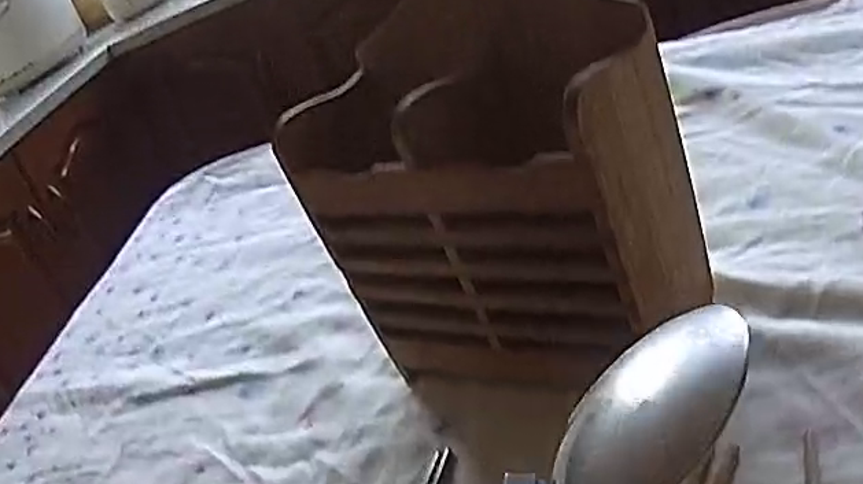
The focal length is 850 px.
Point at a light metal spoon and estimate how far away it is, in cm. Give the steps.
Location: (655, 416)
Endpoints: (602, 375), (700, 460)
Size in pixels = √((700 − 602)² + (460 − 375)²) = 130 px
Real size ≈ 1.7 cm
Distance = focal length × real size ÷ size in pixels = 850 × 1.7 ÷ 130 = 11.1 cm
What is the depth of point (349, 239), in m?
0.330
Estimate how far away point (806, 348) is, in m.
0.308
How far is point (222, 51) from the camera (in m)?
1.391
